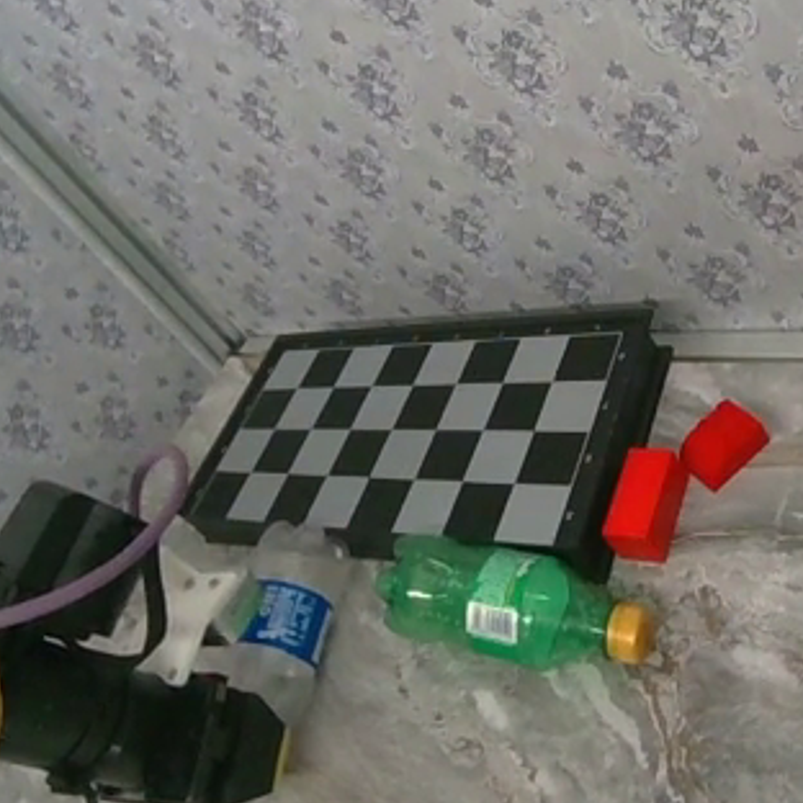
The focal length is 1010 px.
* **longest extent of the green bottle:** 16 centimeters
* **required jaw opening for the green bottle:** 6 centimeters
